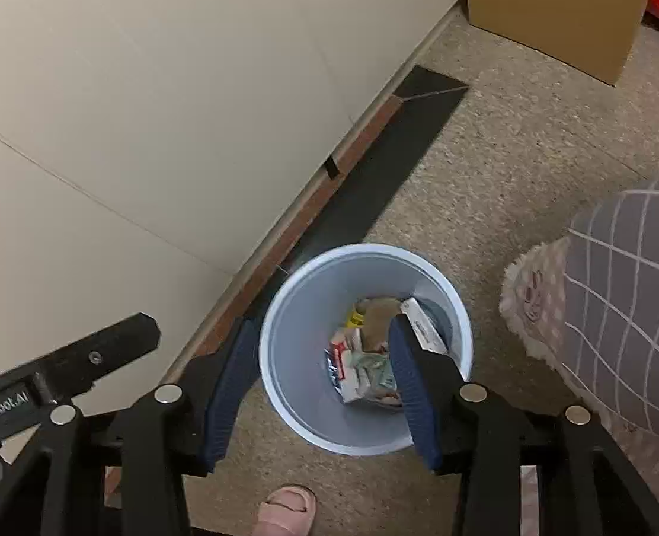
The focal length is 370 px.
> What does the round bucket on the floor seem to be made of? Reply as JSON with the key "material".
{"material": "plastic"}
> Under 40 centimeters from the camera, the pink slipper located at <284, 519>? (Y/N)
N.
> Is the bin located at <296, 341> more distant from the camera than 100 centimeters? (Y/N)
N.
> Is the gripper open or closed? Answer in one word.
Open
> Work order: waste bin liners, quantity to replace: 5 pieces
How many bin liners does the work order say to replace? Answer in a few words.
5 pieces
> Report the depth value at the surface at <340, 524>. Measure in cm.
57.9 centimeters.
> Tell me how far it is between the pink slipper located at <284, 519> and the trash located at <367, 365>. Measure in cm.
35.1 centimeters.
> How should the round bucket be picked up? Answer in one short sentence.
Grip it by the rim and keep it upright so nothing spills out.
